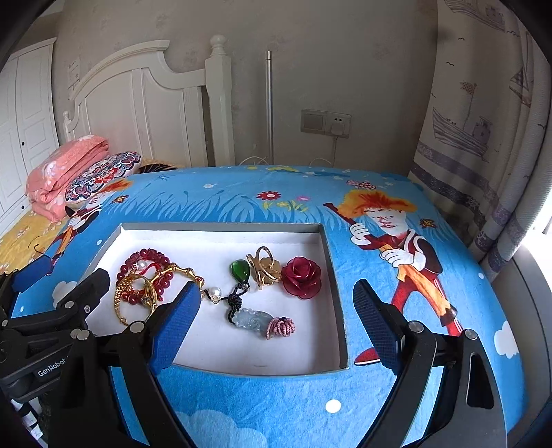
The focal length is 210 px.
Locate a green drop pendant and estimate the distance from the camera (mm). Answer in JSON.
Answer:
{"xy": [240, 271], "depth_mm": 226}

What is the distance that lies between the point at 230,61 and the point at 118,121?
2.292ft

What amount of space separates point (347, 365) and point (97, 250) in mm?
371

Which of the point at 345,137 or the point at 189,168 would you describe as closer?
the point at 189,168

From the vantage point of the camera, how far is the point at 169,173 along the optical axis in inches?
17.35

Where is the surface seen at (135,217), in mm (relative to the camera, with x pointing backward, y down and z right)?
(-323, -18, -256)

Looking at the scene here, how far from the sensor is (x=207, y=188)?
395mm

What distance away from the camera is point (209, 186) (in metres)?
0.402

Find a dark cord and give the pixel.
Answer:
[234, 301]

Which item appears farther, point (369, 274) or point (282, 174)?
point (282, 174)

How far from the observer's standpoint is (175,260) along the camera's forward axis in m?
0.240

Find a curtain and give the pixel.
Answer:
[483, 138]

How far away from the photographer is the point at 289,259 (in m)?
0.246

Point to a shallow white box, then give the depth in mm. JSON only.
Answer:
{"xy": [313, 330], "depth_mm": 176}

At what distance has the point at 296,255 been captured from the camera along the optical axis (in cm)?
25.0

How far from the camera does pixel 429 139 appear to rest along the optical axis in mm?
398

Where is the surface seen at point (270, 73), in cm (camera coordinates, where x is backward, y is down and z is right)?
(-54.0, -48.3, -2.3)

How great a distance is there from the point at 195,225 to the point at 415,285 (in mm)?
284

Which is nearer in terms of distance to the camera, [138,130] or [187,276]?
[187,276]

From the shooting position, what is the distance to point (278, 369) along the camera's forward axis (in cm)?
14.9

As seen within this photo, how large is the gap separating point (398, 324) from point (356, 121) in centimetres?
73.9
